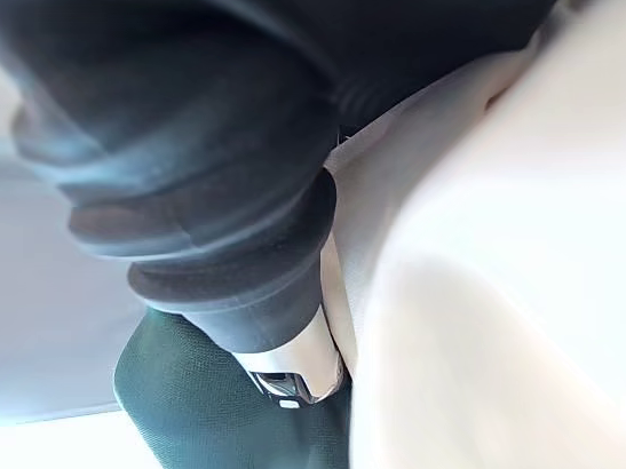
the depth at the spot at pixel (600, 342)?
7.9cm
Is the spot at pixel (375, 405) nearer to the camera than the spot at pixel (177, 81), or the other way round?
the spot at pixel (177, 81)
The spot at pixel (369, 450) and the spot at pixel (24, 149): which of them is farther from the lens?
the spot at pixel (369, 450)
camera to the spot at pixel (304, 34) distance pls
6.3cm
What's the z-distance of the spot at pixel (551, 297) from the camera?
9.1cm
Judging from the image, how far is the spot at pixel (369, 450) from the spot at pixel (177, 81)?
11.1cm
